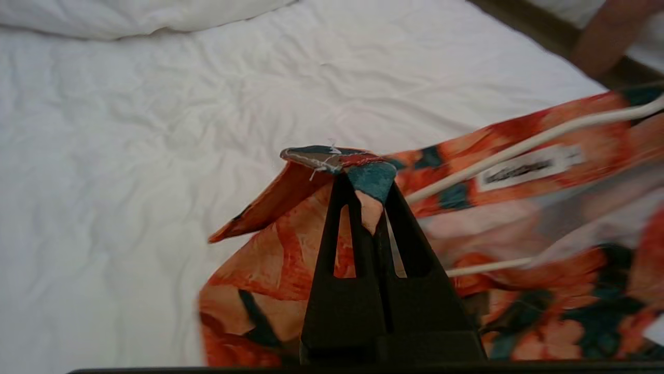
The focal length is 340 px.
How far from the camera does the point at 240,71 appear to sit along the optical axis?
60.6cm

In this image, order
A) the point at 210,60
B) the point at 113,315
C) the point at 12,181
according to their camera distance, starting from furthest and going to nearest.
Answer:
the point at 210,60
the point at 12,181
the point at 113,315

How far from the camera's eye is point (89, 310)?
0.367 meters

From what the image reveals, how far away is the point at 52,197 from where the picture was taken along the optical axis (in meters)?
0.452

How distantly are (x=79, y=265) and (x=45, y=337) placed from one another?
0.081 m

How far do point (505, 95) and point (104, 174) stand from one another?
2.052 feet

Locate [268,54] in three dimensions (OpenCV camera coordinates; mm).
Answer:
(-123, -261, 635)

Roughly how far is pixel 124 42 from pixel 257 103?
339mm

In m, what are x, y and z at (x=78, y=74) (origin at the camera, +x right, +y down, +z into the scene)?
(-0.461, -0.214, 0.602)

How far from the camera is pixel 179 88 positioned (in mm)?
582

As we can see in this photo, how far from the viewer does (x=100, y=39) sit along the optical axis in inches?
25.91

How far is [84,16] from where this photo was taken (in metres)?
0.633

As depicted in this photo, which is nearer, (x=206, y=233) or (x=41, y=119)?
(x=206, y=233)

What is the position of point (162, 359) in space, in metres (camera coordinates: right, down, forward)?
(-0.177, 0.172, 0.344)

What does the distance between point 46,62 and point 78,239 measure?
42.2cm

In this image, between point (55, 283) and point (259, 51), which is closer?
point (55, 283)

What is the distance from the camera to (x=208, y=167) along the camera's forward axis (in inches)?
19.06

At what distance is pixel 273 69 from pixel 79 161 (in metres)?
0.339

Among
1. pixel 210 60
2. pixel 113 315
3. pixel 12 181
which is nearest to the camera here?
pixel 113 315

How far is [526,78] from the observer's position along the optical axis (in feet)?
1.898

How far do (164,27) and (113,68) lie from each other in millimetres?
142

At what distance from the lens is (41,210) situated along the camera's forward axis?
1.439ft

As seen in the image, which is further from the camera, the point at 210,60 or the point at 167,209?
the point at 210,60
